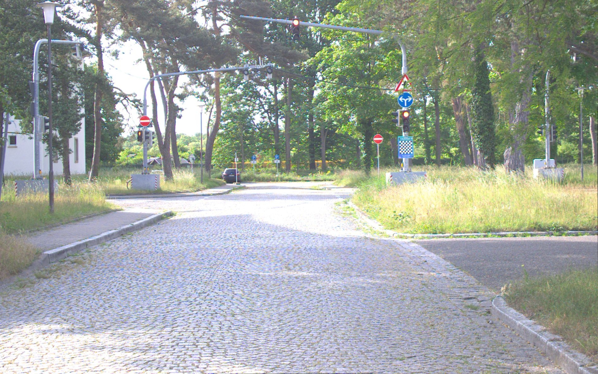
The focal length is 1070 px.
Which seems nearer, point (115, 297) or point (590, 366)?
point (590, 366)

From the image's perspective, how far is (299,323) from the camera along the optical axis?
1033 cm

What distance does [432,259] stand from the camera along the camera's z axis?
58.0 feet

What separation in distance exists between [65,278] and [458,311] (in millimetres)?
6151

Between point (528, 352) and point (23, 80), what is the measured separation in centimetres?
4777

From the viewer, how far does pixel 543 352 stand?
906cm

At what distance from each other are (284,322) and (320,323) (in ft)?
1.17

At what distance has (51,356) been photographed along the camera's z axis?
8.76 m

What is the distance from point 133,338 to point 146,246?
445 inches

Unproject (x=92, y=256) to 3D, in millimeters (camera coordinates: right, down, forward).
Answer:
(-3645, 1297, 19027)

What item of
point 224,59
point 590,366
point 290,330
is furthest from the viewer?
point 224,59

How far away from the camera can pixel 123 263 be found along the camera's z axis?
17.1 meters

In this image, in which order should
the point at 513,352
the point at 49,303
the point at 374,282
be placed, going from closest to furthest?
the point at 513,352 < the point at 49,303 < the point at 374,282

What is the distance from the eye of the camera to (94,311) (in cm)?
1142

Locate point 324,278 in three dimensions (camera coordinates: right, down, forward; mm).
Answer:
(363, 1268, 14268)

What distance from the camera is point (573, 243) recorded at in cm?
1959

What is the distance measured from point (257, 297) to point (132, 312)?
1.62 m

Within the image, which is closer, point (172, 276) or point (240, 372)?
point (240, 372)

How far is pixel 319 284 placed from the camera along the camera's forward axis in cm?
1352

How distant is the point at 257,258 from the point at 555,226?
7.87m

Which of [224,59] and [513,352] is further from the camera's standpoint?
[224,59]

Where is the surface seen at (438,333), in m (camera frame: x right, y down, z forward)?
(1.30, 1.37, 9.79)

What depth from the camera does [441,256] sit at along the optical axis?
1829cm
